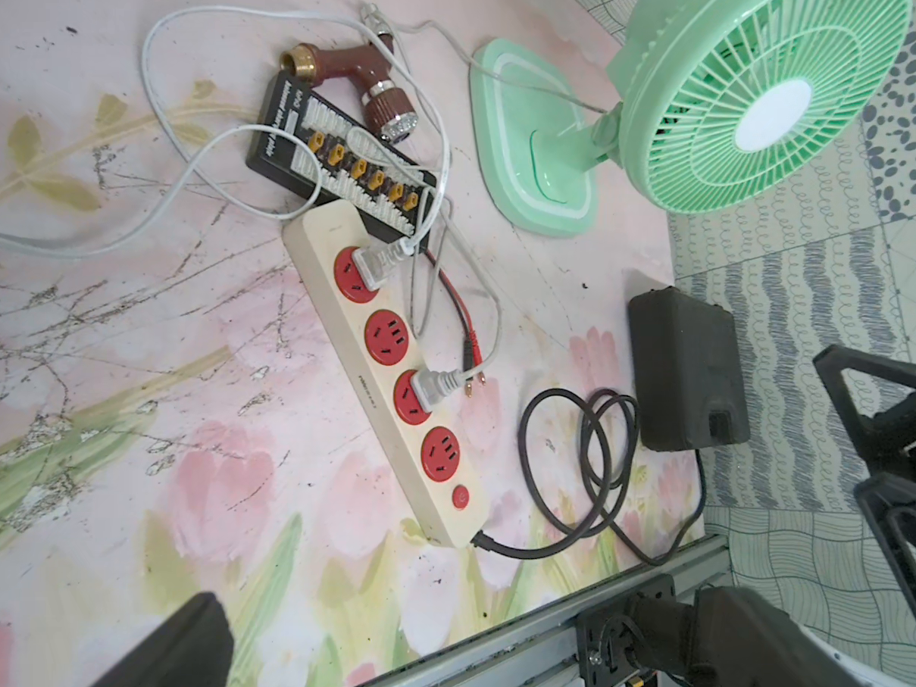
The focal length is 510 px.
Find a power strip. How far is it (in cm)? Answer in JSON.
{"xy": [364, 321], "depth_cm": 34.8}
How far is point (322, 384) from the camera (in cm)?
35.0
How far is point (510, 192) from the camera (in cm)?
50.5
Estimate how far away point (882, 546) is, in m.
0.22
